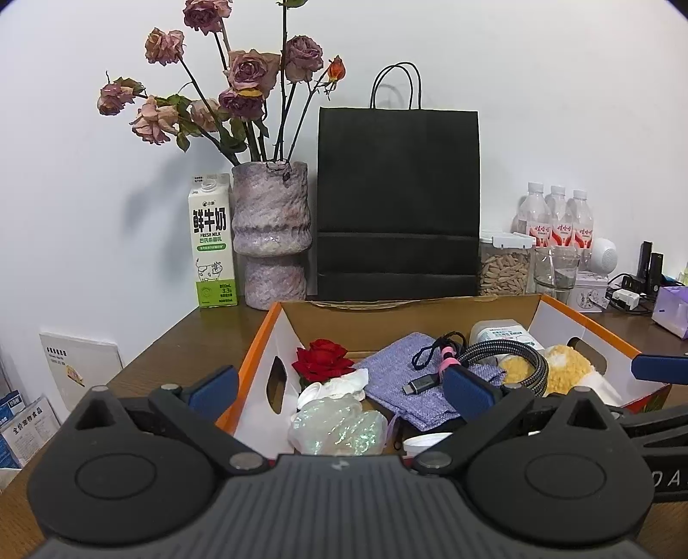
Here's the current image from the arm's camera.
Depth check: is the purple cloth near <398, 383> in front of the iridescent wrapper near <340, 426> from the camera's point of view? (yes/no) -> No.
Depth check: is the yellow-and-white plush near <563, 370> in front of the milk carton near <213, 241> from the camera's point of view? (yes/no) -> Yes.
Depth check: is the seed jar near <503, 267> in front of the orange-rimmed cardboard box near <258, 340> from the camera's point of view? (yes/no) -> No.
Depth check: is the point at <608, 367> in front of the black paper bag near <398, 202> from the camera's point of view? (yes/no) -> Yes.
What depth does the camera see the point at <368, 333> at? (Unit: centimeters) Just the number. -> 35.5
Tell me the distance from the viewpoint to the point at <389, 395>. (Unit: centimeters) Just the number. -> 25.1
